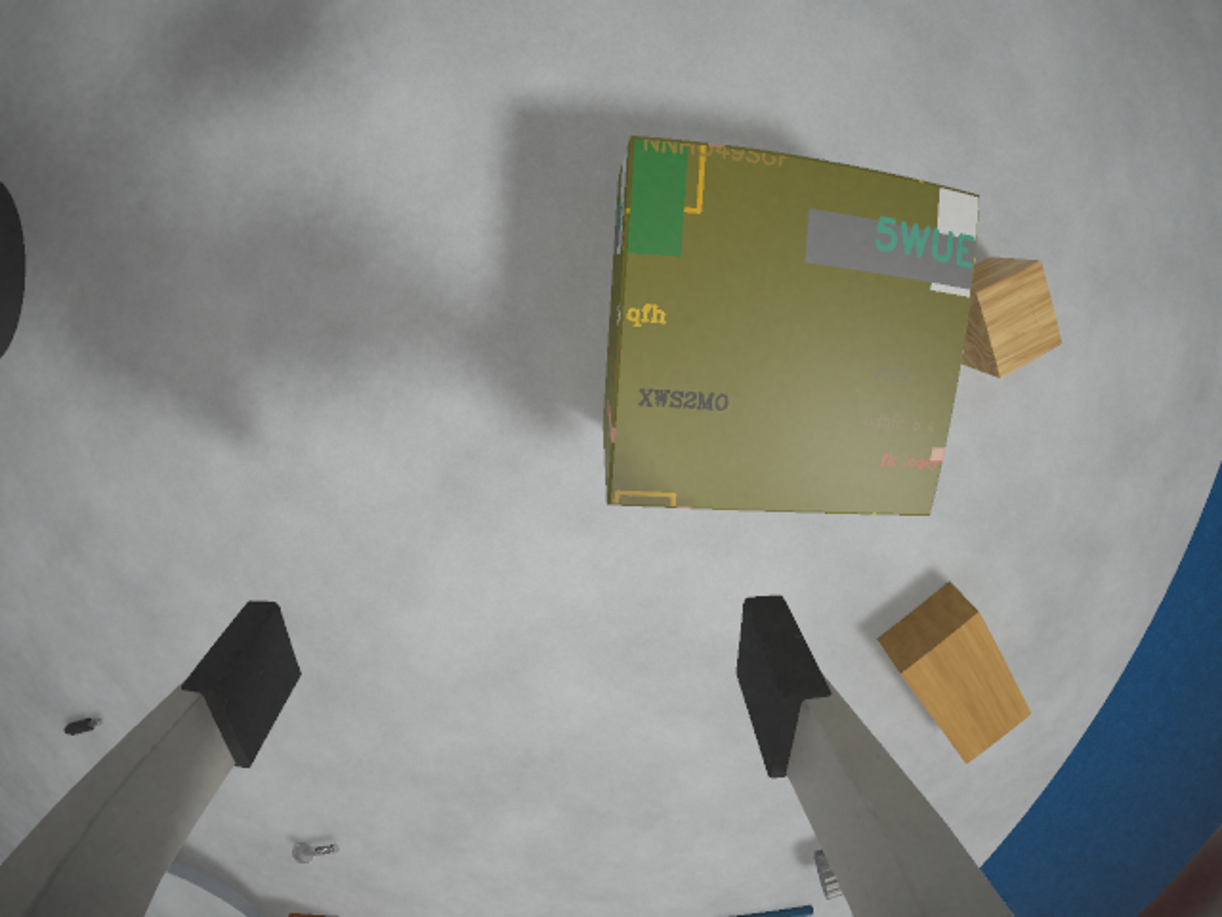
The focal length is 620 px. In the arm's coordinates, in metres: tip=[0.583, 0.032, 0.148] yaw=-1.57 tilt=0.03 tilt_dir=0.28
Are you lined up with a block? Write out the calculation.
Block: pixel (1009, 316)
Where the gripper would land: (536, 496)
Gap right in the picture ≈ 0.146 m
Gap up in the picture ≈ 0.064 m
Picture right, in the arm's axes = (cos(yaw), sin(yaw)) = (cos(-1.57), sin(-1.57)) = (0.001, -1.000)
Picture up, in the arm's axes = (-sin(yaw), cos(yaw)) = (1.000, 0.001)
Move = gap right · picture right + gap up · picture up = 0.146 · (0.001, -1.000) + 0.064 · (1.000, 0.001) = (0.064, -0.146) m
Target = tip + move = (0.583, 0.032) + (0.064, -0.146) = (0.647, -0.114) m
Distance to move = √(0.064² + (-0.146)²) = 0.159 m
Lined up (within 0.02 m)? 0.159 ≥ 0.02, so no
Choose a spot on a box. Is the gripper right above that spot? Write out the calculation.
Box: pixel (781, 331)
Where the gripper would land: (536, 496)
Gap right in the picture ≈ 0.060 m
Gap up in the picture ≈ 0.061 m
Picture right, in the arm's axes = (cos(yaw), sin(yaw)) = (cos(-1.57), sin(-1.57)) = (0.001, -1.000)
Picture up, in the arm's axes = (-sin(yaw), cos(yaw)) = (1.000, 0.001)
Move = gap right · picture right + gap up · picture up = 0.060 · (0.001, -1.000) + 0.061 · (1.000, 0.001) = (0.061, -0.060) m
Target = tip + move = (0.583, 0.032) + (0.061, -0.060) = (0.644, -0.028) m
Distance to move = √(0.061² + (-0.060)²) = 0.086 m
Lined up (within 0.02 m)? 0.086 ≥ 0.02, so no
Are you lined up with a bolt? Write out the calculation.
Bolt: pixel (306, 851)
Where the gripper would land: (536, 496)
Gap right in the picture ≈ -0.142 m
Gap up in the picture ≈ -0.203 m
Picture right, in the arm's axes = (cos(yaw), sin(yaw)) = (cos(-1.57), sin(-1.57)) = (0.001, -1.000)
Picture up, in the arm's axes = (-sin(yaw), cos(yaw)) = (1.000, 0.001)
Move = gap right · picture right + gap up · picture up = -0.142 · (0.001, -1.000) + (-0.203) · (1.000, 0.001) = (-0.203, 0.142) m
Target = tip + move = (0.583, 0.032) + (-0.203, 0.142) = (0.380, 0.174) m
Distance to move = √((-0.203)² + 0.142²) = 0.248 m
Lined up (within 0.02 m)? 0.248 ≥ 0.02, so no
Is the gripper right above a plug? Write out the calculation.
Plug: pixel (83, 726)
Where the gripper would land: (536, 496)
Gap right in the picture ≈ -0.272 m
Gap up in the picture ≈ -0.136 m
Picture right, in the arm's axes = (cos(yaw), sin(yaw)) = (cos(-1.57), sin(-1.57)) = (0.001, -1.000)
Picture up, in the arm's axes = (-sin(yaw), cos(yaw)) = (1.000, 0.001)
Move = gap right · picture right + gap up · picture up = -0.272 · (0.001, -1.000) + (-0.136) · (1.000, 0.001) = (-0.136, 0.272) m
Target = tip + move = (0.583, 0.032) + (-0.136, 0.272) = (0.447, 0.304) m
Distance to move = √((-0.136)² + 0.272²) = 0.304 m
Lined up (within 0.02 m)? 0.304 ≥ 0.02, so no
